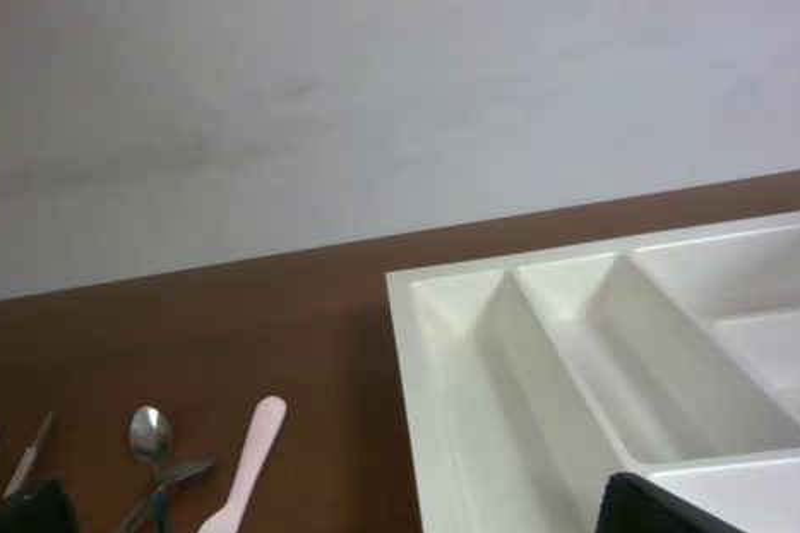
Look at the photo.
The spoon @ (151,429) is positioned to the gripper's left.
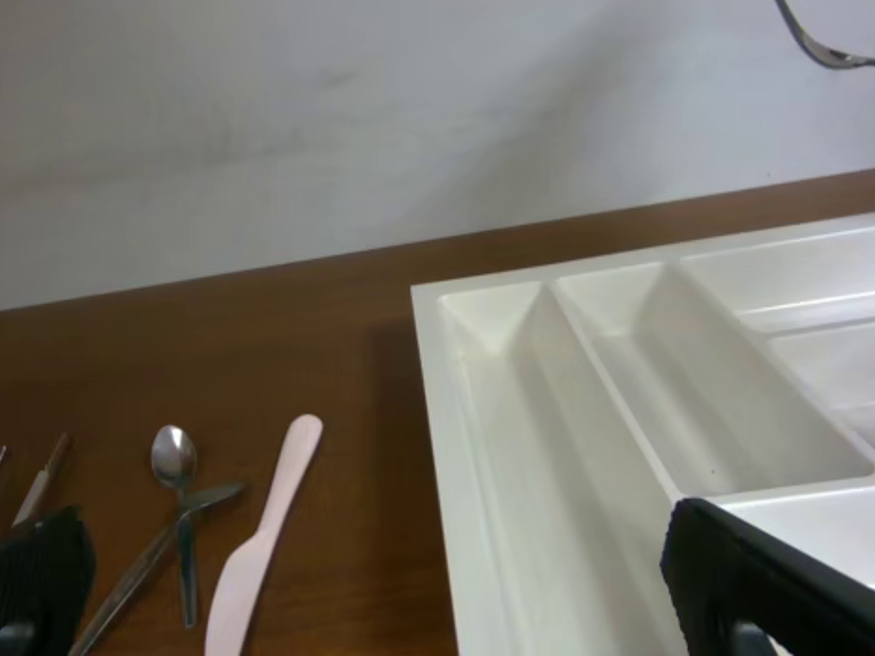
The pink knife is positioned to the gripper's left.
